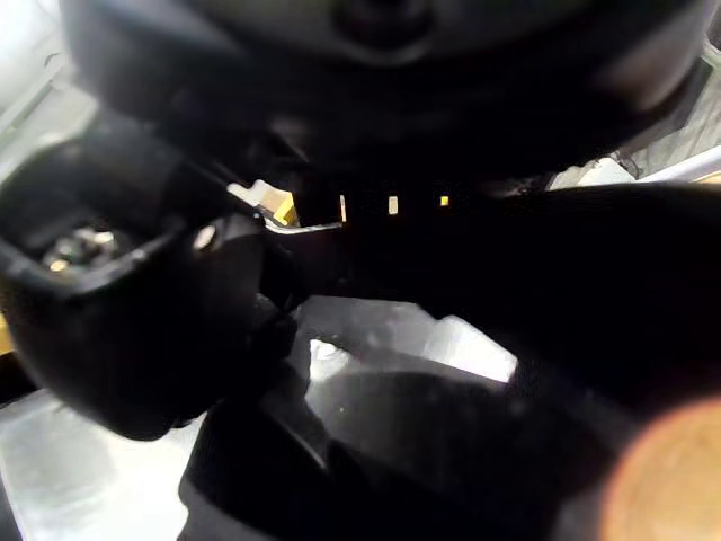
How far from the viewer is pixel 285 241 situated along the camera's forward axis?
81 mm

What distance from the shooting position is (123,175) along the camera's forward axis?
5.3 cm

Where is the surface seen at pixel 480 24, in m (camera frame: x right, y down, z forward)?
(0.018, -0.040, 0.054)

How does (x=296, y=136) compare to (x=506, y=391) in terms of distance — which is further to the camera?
(x=506, y=391)

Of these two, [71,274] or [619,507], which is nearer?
[71,274]

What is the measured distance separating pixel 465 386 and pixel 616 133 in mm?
103

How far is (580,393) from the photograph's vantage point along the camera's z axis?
0.105 metres

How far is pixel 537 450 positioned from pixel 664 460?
0.127 feet

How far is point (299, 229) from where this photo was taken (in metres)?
0.084

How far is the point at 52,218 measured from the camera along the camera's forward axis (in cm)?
6.6

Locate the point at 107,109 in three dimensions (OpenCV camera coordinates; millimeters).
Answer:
(-48, -31, 62)

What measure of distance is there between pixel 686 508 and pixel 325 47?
0.407 feet

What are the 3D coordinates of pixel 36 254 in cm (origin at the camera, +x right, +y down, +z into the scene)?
(-6.4, -0.5, 6.5)

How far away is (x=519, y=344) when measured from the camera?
10.3 centimetres

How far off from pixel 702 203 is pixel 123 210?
0.111 meters

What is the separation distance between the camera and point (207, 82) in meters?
0.059

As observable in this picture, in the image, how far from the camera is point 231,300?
7.6 cm

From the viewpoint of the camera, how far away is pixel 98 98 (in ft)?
0.203

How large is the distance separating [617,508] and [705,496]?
4.4cm

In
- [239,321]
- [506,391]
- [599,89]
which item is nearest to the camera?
[599,89]

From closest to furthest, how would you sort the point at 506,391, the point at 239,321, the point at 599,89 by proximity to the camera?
the point at 599,89 → the point at 239,321 → the point at 506,391

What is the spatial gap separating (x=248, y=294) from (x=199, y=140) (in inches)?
1.39

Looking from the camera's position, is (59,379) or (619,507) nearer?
(59,379)
